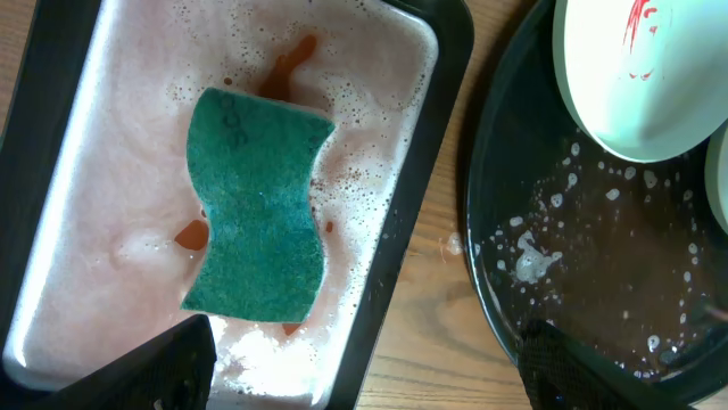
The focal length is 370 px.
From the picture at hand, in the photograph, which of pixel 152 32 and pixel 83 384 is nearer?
pixel 83 384

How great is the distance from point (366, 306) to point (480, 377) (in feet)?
0.372

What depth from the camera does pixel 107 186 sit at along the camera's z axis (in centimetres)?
19.1

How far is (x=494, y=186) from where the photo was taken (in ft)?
0.803

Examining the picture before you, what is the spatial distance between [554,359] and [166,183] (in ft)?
0.641

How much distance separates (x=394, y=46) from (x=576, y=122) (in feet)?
0.456

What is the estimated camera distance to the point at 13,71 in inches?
7.03

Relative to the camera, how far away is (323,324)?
0.754 feet

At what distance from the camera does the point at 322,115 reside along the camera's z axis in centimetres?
21.2

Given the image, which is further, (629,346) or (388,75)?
(629,346)

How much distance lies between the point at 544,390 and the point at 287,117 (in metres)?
0.157

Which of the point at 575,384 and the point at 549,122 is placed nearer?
the point at 575,384

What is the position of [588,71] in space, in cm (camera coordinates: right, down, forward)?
(14.8, -8.9, 24.4)

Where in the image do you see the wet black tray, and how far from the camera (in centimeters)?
(484, 246), 24.9 centimeters

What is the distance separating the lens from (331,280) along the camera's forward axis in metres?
0.227

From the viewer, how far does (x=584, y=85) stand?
24.4cm

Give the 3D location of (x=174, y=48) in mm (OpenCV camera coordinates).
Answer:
(-99, -81, 189)

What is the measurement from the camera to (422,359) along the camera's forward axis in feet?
0.851

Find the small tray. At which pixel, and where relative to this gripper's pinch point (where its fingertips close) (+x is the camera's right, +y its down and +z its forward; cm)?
(400, 207), offset (2.2, -3.2, 13.4)
